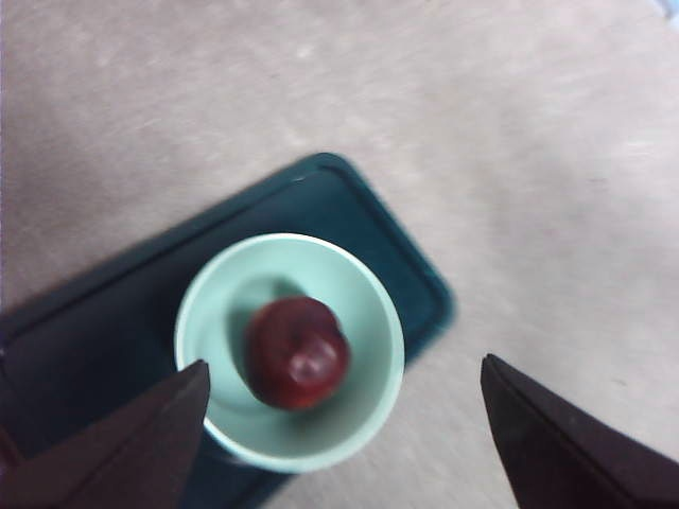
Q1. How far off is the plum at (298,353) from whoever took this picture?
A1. 255 millimeters

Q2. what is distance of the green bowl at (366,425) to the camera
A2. 259 millimeters

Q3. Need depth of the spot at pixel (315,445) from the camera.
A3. 255 millimeters

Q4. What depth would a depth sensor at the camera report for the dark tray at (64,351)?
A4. 265 millimeters

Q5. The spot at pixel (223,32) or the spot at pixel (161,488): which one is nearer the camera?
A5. the spot at pixel (161,488)

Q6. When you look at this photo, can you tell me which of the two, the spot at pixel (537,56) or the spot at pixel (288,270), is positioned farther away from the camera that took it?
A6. the spot at pixel (537,56)

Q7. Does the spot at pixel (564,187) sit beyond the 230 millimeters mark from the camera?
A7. yes

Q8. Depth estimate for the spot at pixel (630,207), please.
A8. 487 millimeters

